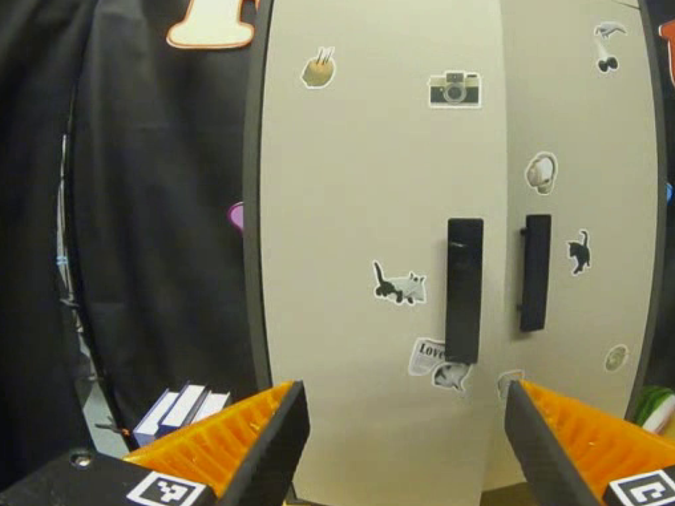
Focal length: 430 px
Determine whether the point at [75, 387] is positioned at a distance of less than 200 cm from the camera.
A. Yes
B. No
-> A
